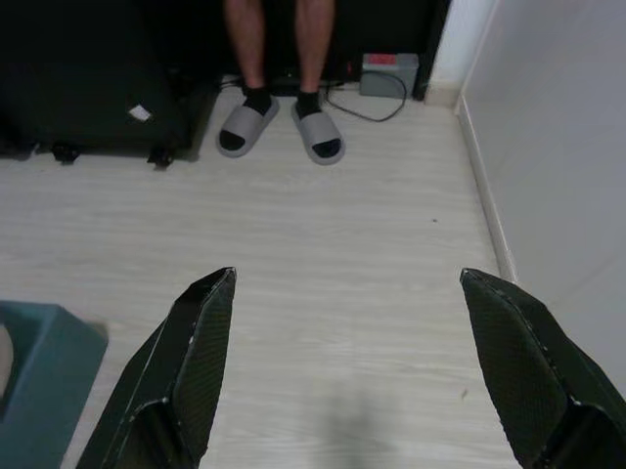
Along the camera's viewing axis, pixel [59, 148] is 105.9 cm out.
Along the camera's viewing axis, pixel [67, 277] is 89.6 cm out.
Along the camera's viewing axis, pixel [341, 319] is 83.2 cm out.
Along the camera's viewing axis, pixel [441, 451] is 69.1 cm out.
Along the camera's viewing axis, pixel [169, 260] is 91.5 cm out.
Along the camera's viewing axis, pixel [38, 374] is 62.7 cm out.
